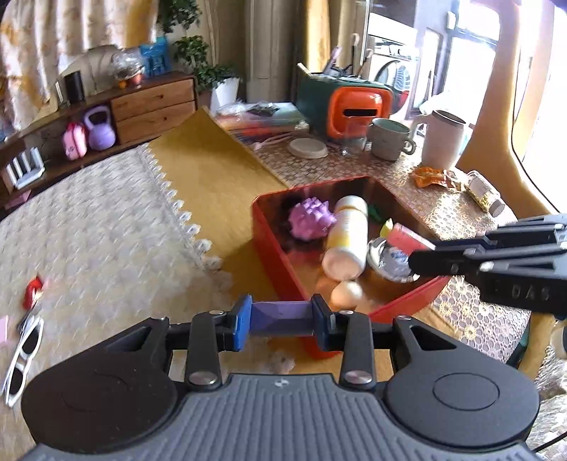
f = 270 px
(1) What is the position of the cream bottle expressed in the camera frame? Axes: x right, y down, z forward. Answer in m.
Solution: (0.069, 0.005, 0.276)
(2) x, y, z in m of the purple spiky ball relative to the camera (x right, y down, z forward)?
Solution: (0.033, -0.017, 0.302)
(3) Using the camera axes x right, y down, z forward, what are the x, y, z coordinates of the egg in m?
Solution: (0.064, 0.057, 0.255)
